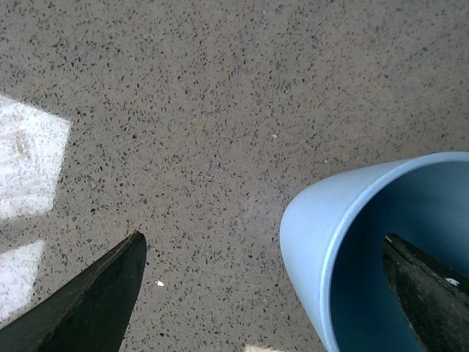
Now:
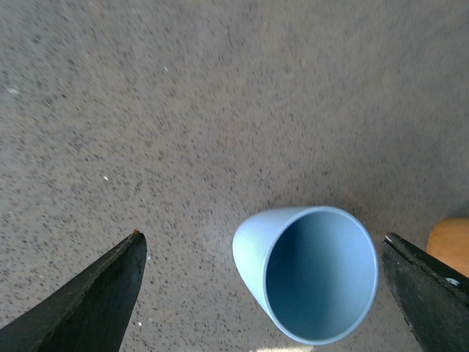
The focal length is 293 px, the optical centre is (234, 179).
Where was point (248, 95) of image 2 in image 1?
out of view
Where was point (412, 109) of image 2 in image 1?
out of view
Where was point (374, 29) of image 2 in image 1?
out of view
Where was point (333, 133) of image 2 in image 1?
out of view
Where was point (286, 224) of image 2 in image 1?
moved
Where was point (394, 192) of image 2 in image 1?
out of view
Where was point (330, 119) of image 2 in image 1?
out of view
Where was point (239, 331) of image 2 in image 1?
out of view
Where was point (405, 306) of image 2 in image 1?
on the gripper
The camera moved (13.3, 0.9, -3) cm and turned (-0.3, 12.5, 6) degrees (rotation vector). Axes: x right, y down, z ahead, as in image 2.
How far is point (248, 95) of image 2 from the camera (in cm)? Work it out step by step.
In image 1: out of view, so can't triangulate
Depth: about 26.4 cm
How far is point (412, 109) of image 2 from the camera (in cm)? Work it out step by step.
In image 1: out of view, so can't triangulate
Depth: about 31.7 cm
